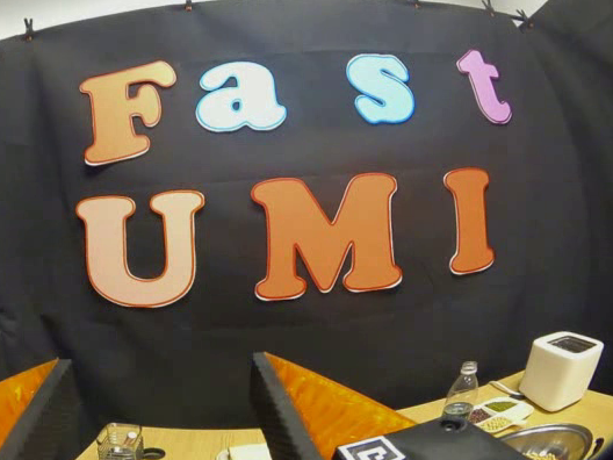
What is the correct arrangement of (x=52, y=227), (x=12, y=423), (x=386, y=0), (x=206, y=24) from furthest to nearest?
(x=386, y=0), (x=206, y=24), (x=52, y=227), (x=12, y=423)

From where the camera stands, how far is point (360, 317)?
2.818ft

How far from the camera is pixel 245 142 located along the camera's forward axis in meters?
0.851

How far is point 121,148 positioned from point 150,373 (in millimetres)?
636

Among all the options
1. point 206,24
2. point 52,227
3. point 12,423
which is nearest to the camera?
point 12,423

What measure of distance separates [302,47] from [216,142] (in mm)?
424

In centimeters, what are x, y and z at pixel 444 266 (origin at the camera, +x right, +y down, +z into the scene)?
(36.7, 11.0, 91.2)

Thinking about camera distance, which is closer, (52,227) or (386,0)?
(52,227)

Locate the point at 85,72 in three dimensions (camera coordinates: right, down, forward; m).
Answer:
(-0.583, -0.507, 0.800)

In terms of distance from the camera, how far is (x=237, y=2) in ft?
3.095

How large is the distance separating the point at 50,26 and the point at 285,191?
1.009 metres

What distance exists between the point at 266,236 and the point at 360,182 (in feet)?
0.885

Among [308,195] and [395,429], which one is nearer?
[395,429]

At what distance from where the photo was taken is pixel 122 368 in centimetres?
74.8

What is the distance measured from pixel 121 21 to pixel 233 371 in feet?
3.845

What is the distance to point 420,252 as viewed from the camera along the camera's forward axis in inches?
35.47

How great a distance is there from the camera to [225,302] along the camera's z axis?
0.801 metres

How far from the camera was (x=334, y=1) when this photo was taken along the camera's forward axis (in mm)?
1012

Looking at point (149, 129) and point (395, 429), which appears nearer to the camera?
point (395, 429)

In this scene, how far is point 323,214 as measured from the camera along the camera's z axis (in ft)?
2.814

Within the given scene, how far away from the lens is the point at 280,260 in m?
0.828

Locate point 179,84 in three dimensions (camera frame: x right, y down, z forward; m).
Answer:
(-0.308, -0.432, 0.846)

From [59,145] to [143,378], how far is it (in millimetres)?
710
